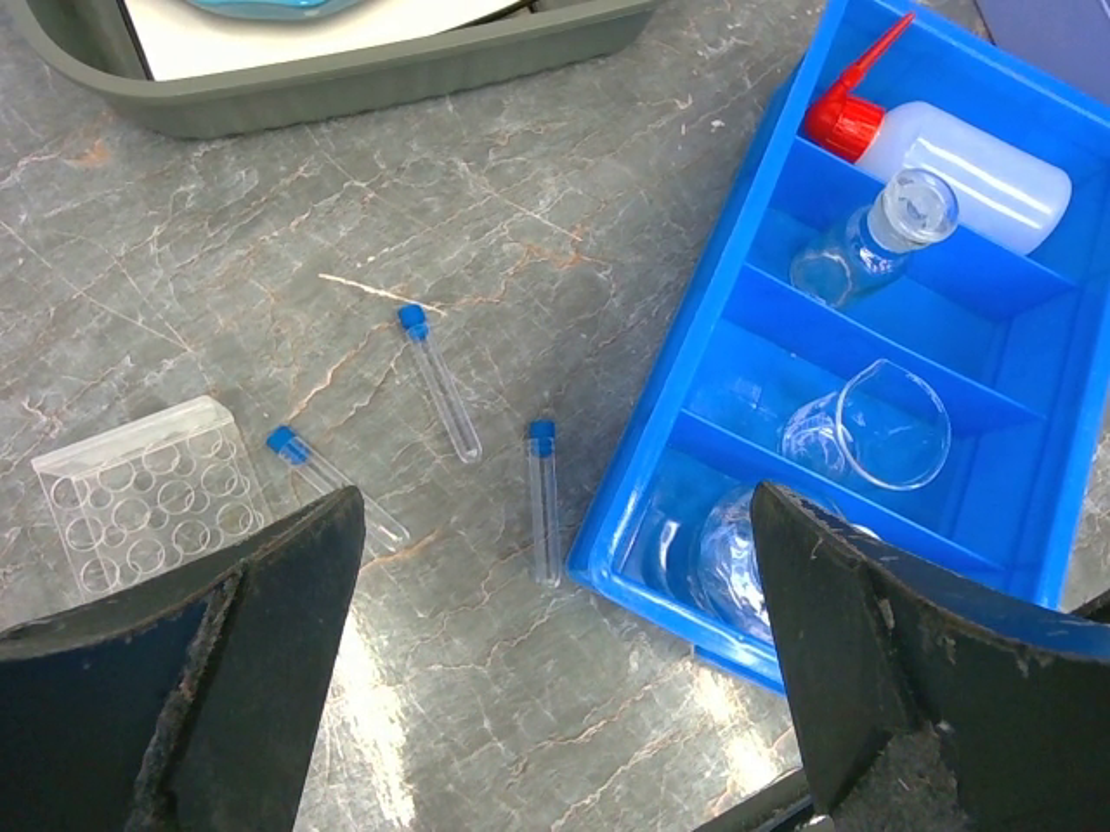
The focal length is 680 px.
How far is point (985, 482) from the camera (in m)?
0.358
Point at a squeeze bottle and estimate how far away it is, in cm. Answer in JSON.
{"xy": [1015, 195], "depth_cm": 37.4}
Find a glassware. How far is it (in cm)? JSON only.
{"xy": [861, 255], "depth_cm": 34.7}
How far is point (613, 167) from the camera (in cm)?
40.1
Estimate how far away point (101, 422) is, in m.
0.325
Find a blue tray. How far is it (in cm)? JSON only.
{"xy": [999, 328], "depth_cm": 40.8}
